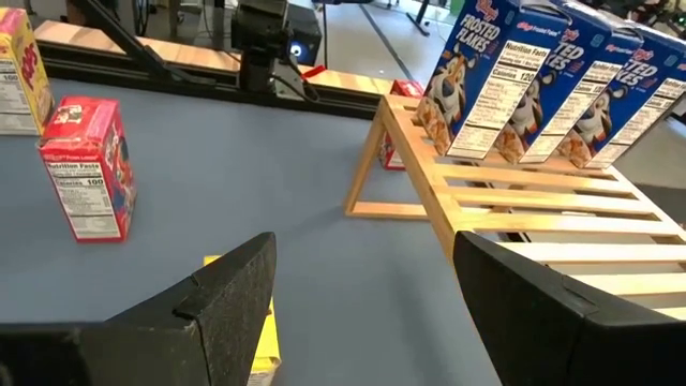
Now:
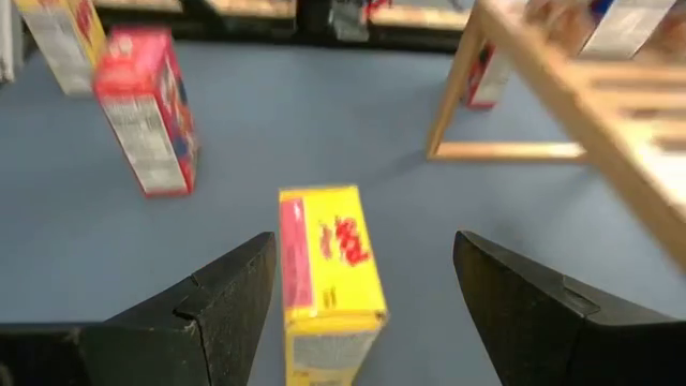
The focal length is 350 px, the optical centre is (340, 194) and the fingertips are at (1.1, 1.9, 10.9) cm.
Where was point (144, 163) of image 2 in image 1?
[80, 214]
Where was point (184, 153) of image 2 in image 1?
[121, 205]
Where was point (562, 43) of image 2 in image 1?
[434, 144]
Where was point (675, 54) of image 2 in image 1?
[510, 160]
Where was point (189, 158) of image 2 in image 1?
[125, 208]
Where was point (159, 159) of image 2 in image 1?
[95, 211]
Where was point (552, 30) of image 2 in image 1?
[430, 133]
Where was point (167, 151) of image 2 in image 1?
[105, 205]
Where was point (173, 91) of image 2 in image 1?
[116, 150]
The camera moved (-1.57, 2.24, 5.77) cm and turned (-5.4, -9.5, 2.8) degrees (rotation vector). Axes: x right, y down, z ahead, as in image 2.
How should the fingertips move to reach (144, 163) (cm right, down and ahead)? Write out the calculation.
Same point in image 1: (80, 214)
Lens distortion: small
With the camera's turn undone = (80, 214) rotated by (5.4, 9.5, -2.8) degrees = (162, 191)
Shift in y = 191 - 163 = 28 px
Pixels from centre = 191 - 194 = -3 px
Depth = (focal length * move down - pixels from centre * move ahead) / shift = (350 * 2.24 - (-3) * 5.77) / 28 = (784 - (-17.31)) / 28 = 801.31 / 28 = 28.6 cm
Right of the camera: about -16.2 cm
Down from the camera: about -2.5 cm
From the fingertips = (right, down, depth) - fingertips = (-16.2, -2.5, 28.6) - (1.1, 1.9, 10.9) = (-17.3, -4.4, 17.7) cm
Would closing now pinch that exact spot? no
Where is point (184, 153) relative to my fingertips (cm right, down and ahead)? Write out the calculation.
Same point in image 1: (121, 205)
Lens distortion: small
With the camera's turn undone = (121, 205) rotated by (5.4, 9.5, -2.8) degrees = (195, 181)
Shift in y = 181 - 153 = 28 px
Pixels from centre = 181 - 194 = -13 px
Depth = (focal length * move down - pixels from centre * move ahead) / shift = (350 * 2.24 - (-13) * 5.77) / 28 = (784 - (-75.01)) / 28 = 859.01 / 28 = 30.7 cm
Right of the camera = (x - centre x) * depth / focal length = (184 - 340) * 30.7 / 350 = -13.7 cm
Down from the camera = (y - centre y) * depth / focal length = (153 - 194) * 30.7 / 350 = -3.6 cm
From the fingertips = (right, down, depth) - fingertips = (-13.7, -3.6, 30.7) - (1.1, 1.9, 10.9) = (-14.8, -5.5, 19.8) cm
Would closing now pinch that exact spot? no
